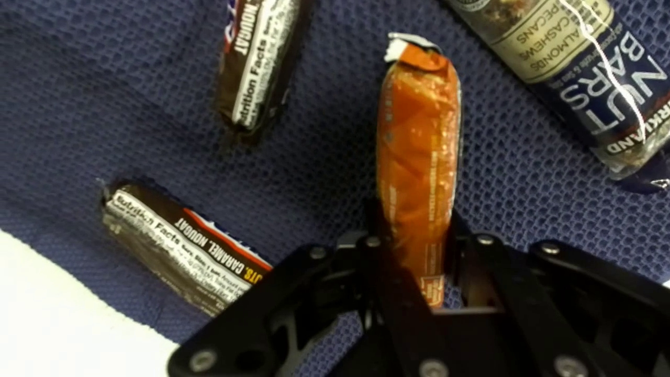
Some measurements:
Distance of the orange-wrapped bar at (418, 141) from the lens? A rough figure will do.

13 centimeters

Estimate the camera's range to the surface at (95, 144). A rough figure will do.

18 centimeters

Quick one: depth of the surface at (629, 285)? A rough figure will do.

10 centimeters

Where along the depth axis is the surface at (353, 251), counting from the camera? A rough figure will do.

13 centimeters

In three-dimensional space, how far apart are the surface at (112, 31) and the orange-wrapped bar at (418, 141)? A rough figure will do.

13 centimeters

